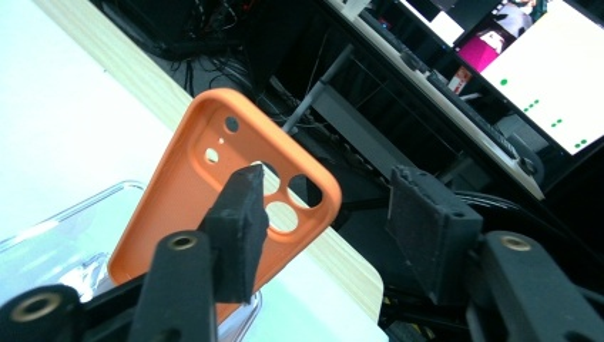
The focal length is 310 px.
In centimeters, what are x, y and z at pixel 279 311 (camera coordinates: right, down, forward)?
(-1.8, 11.9, 26.1)

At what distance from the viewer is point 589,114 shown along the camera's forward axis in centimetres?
110.8

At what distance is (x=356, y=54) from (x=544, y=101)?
78.3 centimetres

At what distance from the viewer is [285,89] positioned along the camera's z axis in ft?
6.336

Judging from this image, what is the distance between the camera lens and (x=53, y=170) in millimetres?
222

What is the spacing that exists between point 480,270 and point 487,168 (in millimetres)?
971

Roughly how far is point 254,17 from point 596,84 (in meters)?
1.626

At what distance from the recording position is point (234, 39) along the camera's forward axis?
1909 mm

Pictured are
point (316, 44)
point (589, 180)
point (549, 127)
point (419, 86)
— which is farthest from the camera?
point (316, 44)

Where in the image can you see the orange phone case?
(214,193)

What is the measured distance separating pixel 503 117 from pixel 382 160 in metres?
0.579

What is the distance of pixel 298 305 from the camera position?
0.901 feet

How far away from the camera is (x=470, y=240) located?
0.071 m

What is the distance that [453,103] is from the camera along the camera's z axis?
3.832ft

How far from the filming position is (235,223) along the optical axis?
0.232 ft

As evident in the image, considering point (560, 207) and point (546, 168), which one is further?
point (546, 168)

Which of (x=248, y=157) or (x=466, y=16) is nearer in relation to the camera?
(x=248, y=157)

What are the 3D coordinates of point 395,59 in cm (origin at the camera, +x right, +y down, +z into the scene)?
(32.3, -38.3, 106.1)
